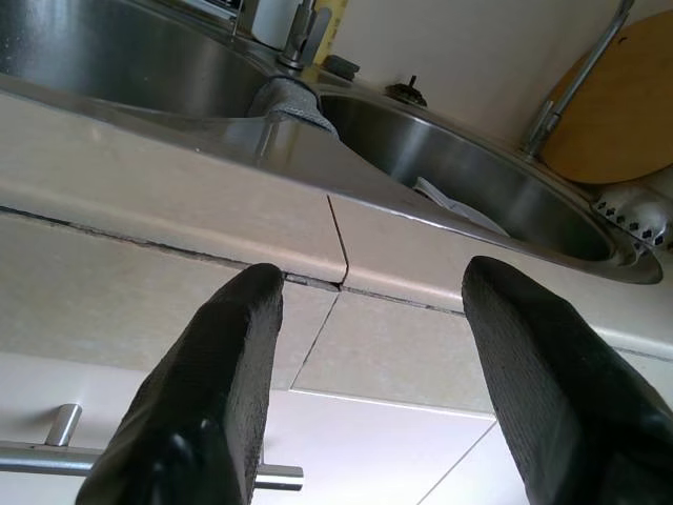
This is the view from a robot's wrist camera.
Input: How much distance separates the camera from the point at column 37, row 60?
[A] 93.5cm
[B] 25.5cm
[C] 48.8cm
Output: C
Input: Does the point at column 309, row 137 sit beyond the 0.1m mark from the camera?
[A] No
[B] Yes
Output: B
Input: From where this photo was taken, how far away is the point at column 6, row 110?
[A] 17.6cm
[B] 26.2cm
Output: A
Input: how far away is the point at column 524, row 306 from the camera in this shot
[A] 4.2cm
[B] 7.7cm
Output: B
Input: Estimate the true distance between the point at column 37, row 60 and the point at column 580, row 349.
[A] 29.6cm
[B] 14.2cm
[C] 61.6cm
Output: C
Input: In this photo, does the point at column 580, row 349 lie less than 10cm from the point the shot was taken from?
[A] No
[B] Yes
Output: B
